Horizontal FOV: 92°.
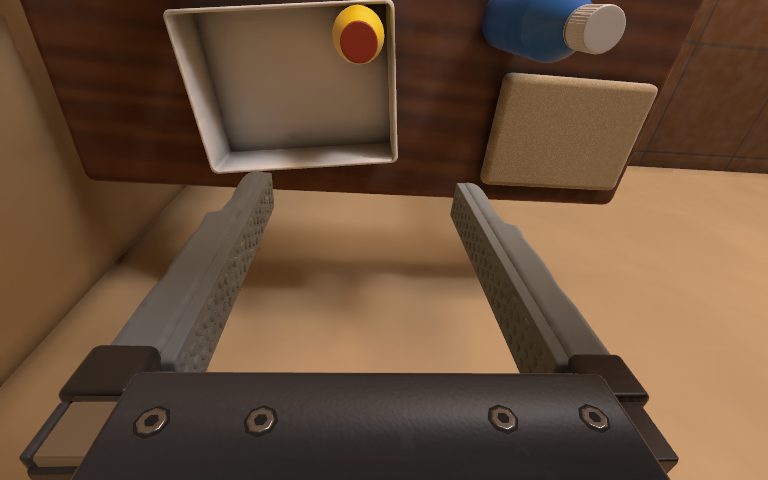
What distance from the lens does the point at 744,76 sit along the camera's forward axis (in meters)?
1.316

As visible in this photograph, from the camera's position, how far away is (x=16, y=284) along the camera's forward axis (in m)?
0.502

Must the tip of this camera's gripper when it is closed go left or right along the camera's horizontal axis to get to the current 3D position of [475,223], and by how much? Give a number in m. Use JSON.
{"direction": "right", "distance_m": 0.043}

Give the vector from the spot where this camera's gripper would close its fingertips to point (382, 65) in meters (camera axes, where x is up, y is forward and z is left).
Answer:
(0.210, 0.319, -0.007)

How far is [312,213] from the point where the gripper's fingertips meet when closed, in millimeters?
795

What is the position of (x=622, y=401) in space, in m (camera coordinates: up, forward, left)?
(-0.033, 0.075, -0.048)

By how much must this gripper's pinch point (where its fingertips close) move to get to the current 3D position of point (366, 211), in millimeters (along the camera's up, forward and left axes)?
(55, 807, 38)

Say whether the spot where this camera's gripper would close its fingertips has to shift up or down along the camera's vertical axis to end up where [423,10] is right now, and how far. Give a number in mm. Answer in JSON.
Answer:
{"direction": "up", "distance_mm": 266}

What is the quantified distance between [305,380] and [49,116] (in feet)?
2.352

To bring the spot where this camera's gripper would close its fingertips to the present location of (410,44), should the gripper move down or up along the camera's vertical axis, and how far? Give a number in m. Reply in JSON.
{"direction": "up", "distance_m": 0.234}

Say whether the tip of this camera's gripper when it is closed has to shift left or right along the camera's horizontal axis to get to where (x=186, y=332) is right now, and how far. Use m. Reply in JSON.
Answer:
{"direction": "left", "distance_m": 0.035}

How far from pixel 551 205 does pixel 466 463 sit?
3.822 ft

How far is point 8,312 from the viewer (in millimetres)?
492

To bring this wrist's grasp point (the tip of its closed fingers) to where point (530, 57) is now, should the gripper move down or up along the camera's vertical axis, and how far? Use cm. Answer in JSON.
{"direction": "up", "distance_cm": 16.4}

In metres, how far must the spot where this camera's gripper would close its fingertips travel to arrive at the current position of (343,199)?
0.866

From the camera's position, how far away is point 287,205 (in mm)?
966

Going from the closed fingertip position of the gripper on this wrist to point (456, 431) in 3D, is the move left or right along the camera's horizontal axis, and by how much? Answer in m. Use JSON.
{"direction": "right", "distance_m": 0.019}

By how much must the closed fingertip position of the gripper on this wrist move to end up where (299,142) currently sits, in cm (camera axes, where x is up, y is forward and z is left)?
(12.1, 36.7, 11.4)

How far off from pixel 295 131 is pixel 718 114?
5.449ft

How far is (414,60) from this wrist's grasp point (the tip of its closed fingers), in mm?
393
